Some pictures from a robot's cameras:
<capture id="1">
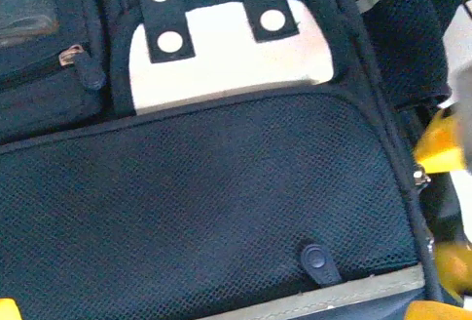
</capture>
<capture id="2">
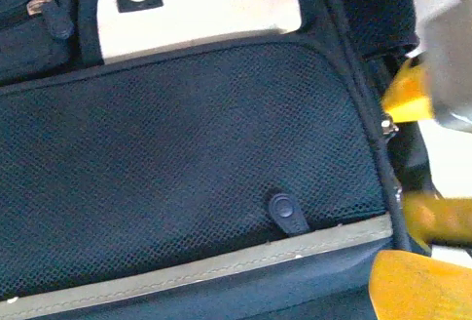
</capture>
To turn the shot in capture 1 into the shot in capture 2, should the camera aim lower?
yes
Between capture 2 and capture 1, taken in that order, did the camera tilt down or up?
up
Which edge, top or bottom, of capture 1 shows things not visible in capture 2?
top
